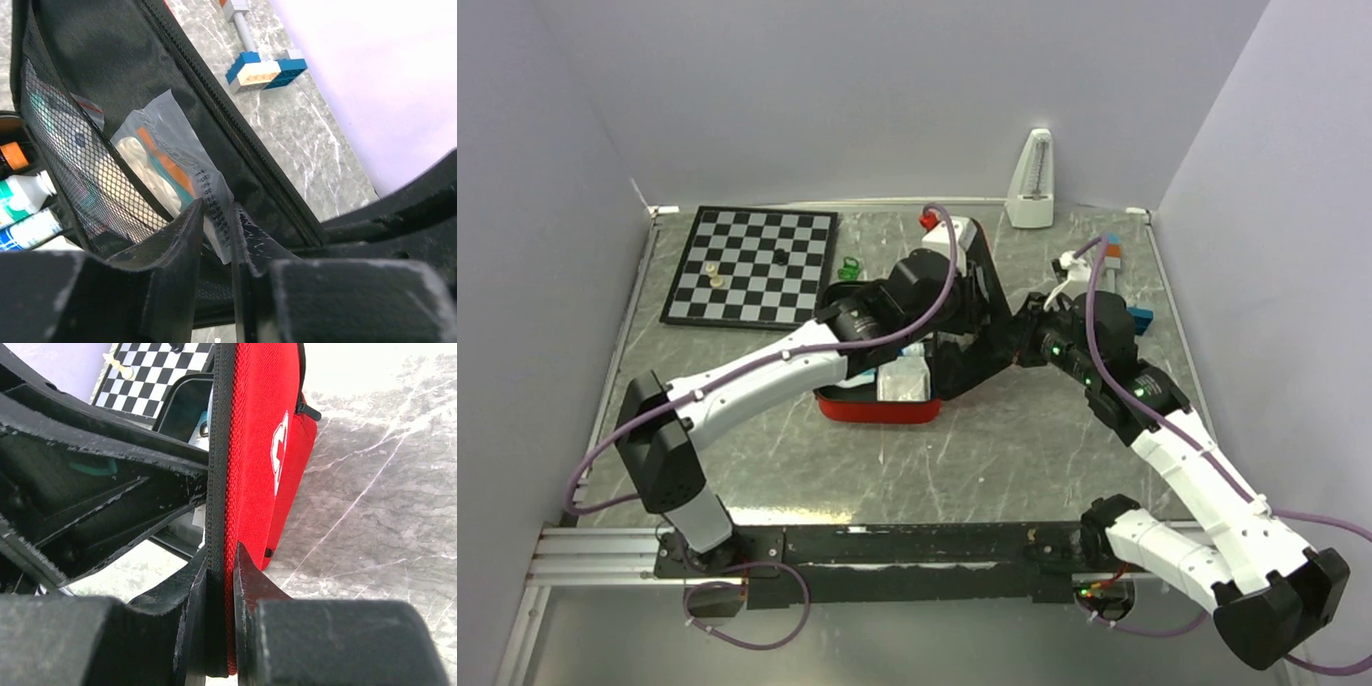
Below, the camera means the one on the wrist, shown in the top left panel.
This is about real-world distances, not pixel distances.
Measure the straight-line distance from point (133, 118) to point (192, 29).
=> approximately 400 mm
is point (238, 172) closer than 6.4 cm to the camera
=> no
